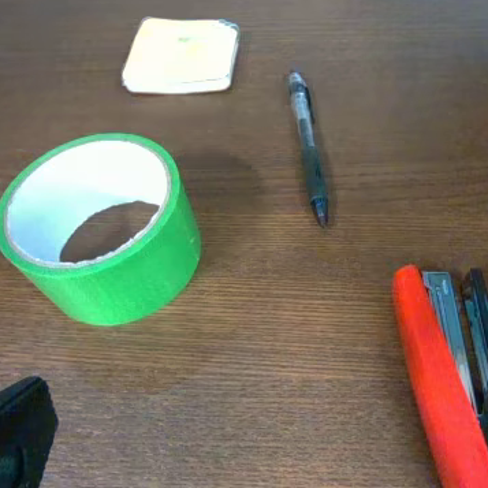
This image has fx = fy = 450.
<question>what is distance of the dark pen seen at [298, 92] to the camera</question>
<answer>Close to 12.3 inches.</answer>
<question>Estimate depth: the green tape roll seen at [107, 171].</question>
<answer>It's 9.7 inches away.</answer>
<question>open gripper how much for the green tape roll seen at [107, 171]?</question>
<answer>roughly 3.9 inches</answer>
